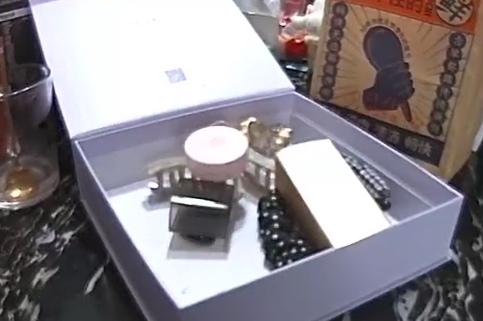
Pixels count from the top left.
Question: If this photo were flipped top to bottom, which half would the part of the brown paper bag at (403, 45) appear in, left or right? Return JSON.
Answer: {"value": "right"}

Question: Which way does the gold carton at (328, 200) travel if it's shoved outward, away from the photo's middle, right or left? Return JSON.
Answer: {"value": "right"}

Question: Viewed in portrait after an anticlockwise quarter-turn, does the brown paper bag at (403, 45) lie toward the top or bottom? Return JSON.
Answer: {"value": "top"}

